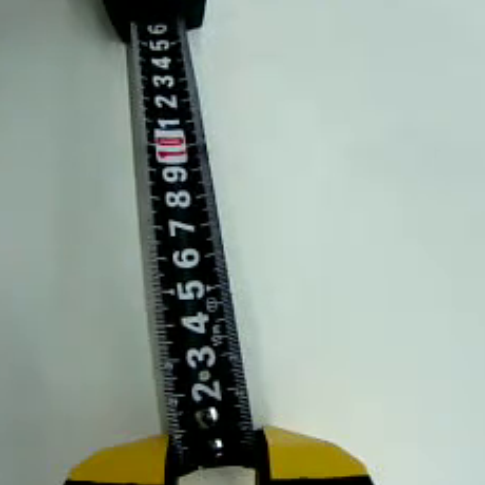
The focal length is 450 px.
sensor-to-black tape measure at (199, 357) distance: 12.2 centimetres
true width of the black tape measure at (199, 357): 2.3 centimetres
